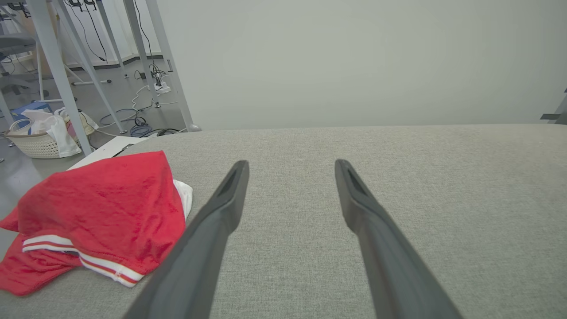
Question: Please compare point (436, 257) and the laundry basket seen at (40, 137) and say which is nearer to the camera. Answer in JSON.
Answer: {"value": "point (436, 257)"}

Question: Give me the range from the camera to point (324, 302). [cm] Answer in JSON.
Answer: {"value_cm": 19.0}

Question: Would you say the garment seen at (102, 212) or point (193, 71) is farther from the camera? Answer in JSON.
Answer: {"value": "point (193, 71)"}

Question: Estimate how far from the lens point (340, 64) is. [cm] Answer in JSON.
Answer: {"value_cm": 58.8}

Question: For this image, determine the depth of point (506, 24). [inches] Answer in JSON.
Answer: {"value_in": 19.7}

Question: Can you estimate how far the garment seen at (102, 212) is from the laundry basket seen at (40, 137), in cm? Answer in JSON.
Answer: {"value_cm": 120.8}

